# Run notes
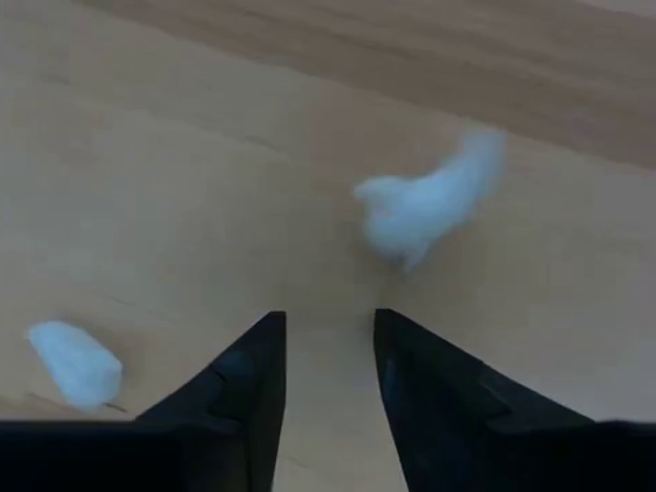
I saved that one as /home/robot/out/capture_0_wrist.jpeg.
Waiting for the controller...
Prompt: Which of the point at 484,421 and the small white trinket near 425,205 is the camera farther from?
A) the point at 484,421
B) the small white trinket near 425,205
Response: B) the small white trinket near 425,205

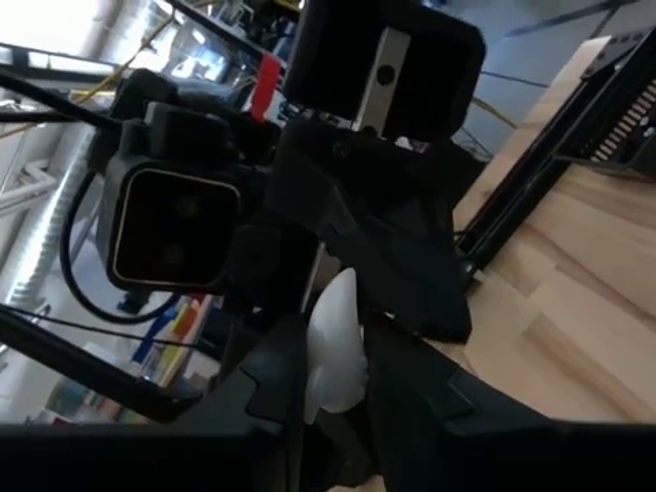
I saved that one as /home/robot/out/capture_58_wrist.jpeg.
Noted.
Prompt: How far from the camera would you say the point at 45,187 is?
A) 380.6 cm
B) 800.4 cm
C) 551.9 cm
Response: A) 380.6 cm

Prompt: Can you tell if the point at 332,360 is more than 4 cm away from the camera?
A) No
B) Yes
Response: B) Yes

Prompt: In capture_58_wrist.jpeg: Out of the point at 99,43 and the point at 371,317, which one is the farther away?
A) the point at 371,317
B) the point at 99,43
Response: B) the point at 99,43

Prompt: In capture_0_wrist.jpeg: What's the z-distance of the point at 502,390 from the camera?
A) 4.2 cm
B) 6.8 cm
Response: B) 6.8 cm

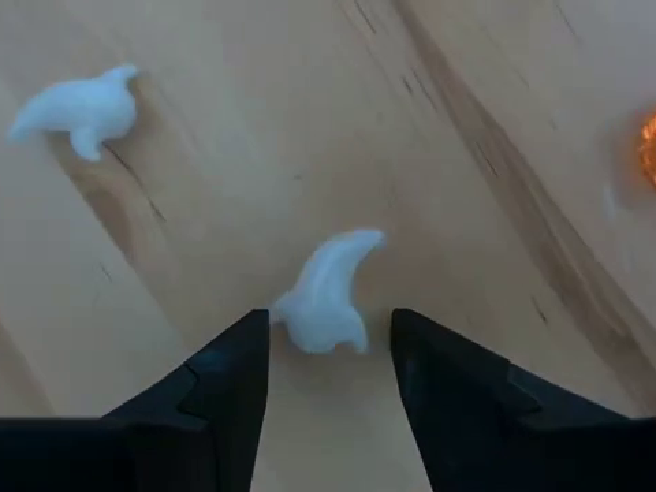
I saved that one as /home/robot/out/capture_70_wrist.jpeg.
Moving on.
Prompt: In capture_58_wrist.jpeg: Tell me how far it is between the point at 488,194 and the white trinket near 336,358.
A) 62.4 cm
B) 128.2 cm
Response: A) 62.4 cm

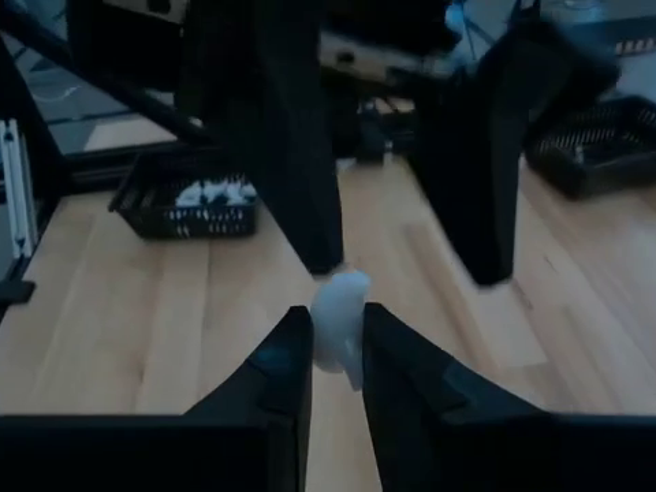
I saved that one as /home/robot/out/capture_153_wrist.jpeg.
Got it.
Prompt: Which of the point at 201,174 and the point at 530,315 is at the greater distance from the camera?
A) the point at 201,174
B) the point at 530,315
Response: A) the point at 201,174

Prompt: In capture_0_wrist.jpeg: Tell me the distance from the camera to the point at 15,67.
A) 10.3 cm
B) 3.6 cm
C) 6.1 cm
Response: A) 10.3 cm

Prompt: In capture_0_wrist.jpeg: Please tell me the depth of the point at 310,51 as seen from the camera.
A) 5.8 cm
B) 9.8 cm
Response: B) 9.8 cm

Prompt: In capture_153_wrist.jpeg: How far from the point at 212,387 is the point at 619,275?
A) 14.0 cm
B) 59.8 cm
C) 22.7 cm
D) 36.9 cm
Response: D) 36.9 cm

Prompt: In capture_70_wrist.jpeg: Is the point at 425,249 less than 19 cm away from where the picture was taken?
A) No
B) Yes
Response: B) Yes

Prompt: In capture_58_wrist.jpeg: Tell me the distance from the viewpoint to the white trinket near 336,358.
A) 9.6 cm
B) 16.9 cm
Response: A) 9.6 cm

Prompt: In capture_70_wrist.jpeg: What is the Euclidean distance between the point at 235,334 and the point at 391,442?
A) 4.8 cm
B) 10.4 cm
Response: A) 4.8 cm

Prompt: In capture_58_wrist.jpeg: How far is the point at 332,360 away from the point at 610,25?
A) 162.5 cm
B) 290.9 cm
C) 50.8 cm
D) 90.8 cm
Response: B) 290.9 cm

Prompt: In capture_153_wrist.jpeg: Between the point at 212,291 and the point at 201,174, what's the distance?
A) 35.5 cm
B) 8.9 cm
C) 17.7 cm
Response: C) 17.7 cm

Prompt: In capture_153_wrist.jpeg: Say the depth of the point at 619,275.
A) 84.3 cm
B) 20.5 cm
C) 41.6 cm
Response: C) 41.6 cm

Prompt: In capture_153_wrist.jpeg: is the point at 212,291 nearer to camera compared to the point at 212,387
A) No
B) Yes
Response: A) No

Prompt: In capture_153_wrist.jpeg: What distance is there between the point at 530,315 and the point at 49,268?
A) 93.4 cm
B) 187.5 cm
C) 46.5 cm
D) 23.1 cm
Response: C) 46.5 cm

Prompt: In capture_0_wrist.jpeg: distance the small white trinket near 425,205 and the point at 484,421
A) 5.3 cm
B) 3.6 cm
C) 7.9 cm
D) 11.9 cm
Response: A) 5.3 cm

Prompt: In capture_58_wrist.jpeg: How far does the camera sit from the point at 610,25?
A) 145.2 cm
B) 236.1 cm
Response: B) 236.1 cm

